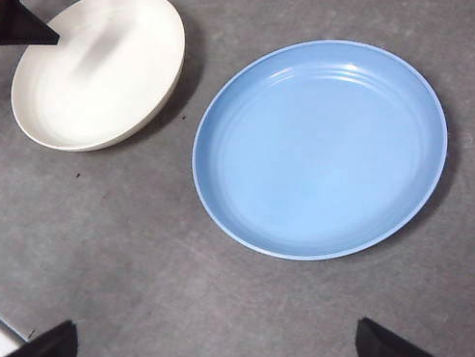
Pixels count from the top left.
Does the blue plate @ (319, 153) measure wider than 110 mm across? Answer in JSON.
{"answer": true}
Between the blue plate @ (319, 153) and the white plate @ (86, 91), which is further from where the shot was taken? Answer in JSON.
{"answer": "white plate"}
